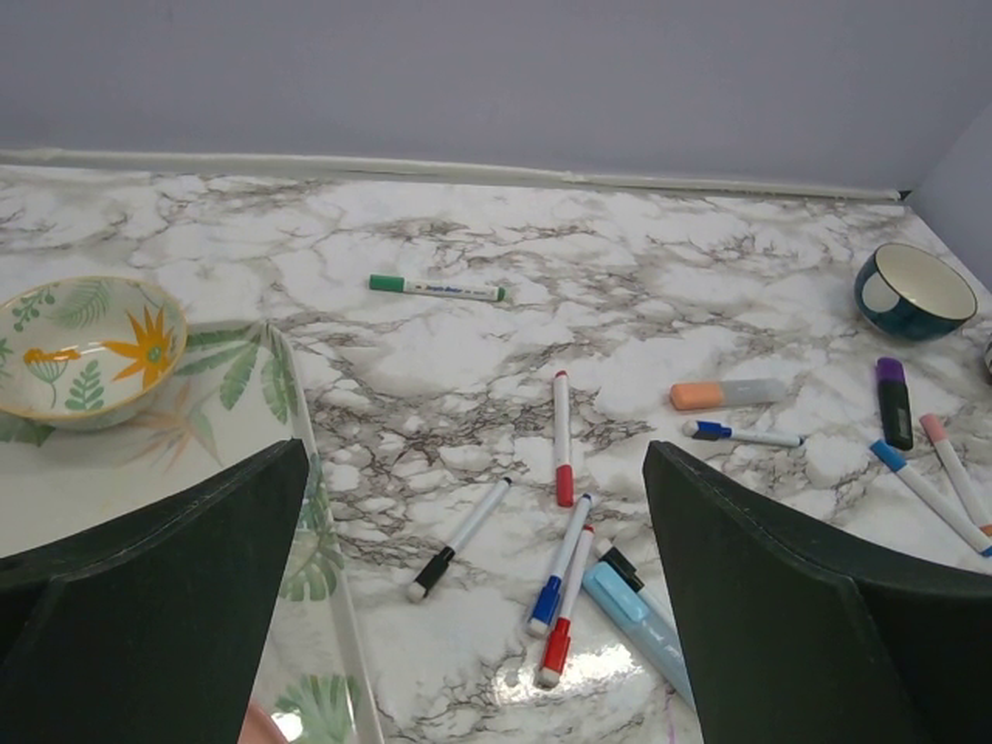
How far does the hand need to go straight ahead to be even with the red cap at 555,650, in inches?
1.2 inches
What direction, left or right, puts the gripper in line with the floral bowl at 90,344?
left
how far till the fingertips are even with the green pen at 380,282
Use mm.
331 millimetres
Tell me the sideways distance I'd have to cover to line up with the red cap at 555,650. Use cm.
right 4.1 centimetres
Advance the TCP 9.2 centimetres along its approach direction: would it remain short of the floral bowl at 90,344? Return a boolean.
true
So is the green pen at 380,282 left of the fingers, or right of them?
left
